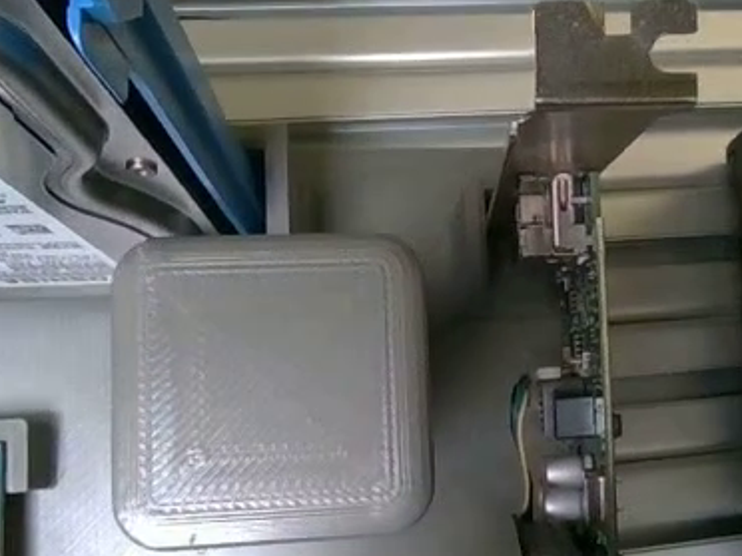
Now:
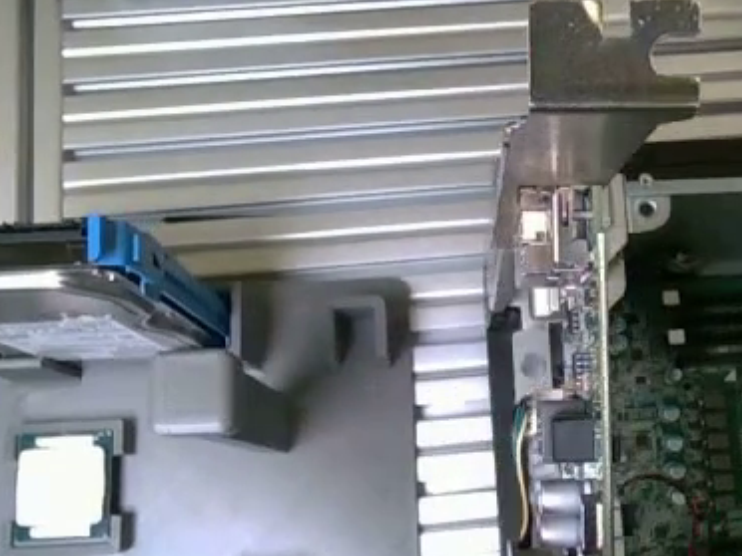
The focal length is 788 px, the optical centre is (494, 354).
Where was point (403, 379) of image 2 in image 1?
hidden
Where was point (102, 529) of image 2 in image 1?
out of view
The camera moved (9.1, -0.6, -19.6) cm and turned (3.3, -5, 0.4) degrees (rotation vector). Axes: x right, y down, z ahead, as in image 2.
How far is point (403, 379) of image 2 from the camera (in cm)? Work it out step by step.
Match in image 1: hidden, so can't triangulate
Depth by eye ≈ 41.2 cm
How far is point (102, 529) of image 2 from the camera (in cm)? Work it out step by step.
Match in image 1: out of view, so can't triangulate
Depth by eye ≈ 37.9 cm
